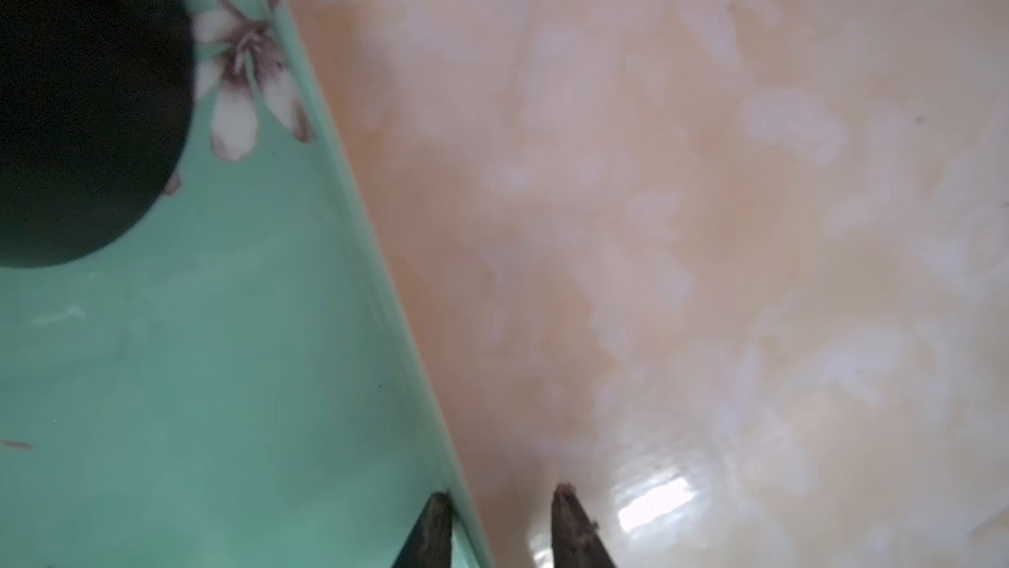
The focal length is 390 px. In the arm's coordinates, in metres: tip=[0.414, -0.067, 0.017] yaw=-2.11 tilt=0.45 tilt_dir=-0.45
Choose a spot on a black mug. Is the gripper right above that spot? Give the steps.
Black mug: at (54, 110)
Where the gripper would land: (505, 502)
Offset right in the picture: about -0.089 m
Offset up in the picture: about 0.083 m
Picture right, in the arm's axes = (cos(yaw), sin(yaw)) = (cos(-2.11), sin(-2.11)) = (-0.513, -0.858)
Picture up, in the arm's axes = (-sin(yaw), cos(yaw)) = (0.858, -0.513)
Move = offset right * picture right + offset up * picture up = -0.089 * (-0.513, -0.858) + 0.083 * (0.858, -0.513) = (0.117, 0.034) m
New position = tip + move = (0.414, -0.067) + (0.117, 0.034) = (0.531, -0.033) m
Distance to move = sqrt(0.117^2 + 0.034^2) = 0.122 m
Lined up (within 0.02 m)? 0.122 >= 0.02, so no
